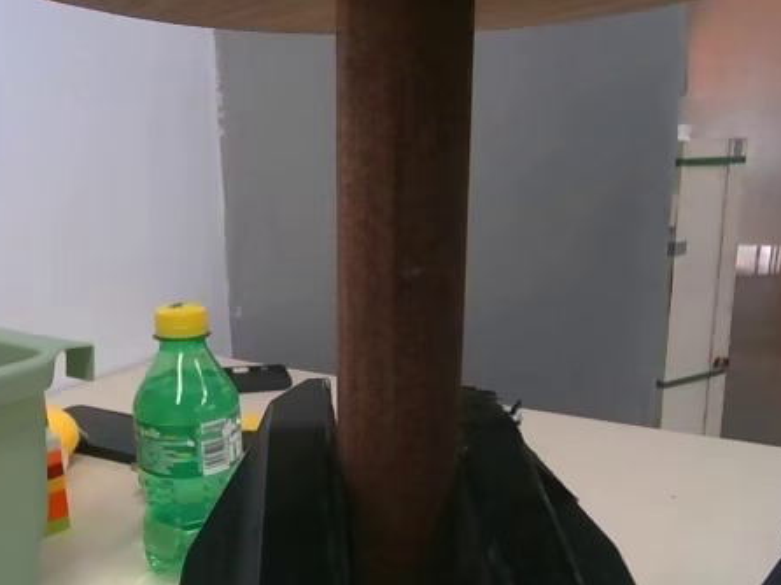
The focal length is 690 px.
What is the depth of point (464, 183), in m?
0.066
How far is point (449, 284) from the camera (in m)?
0.065
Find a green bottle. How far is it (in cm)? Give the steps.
Pixel: (188, 436)
Opposite edges: (138, 443), (241, 434)
Apparent size = sqrt((241 - 138)^2 + (443 - 434)^2) = 103 px
Real size: about 5.7 cm
Distance = focal length * real size / apparent size = 690 * 5.7 / 103 = 38.2 cm
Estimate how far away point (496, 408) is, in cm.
8.0
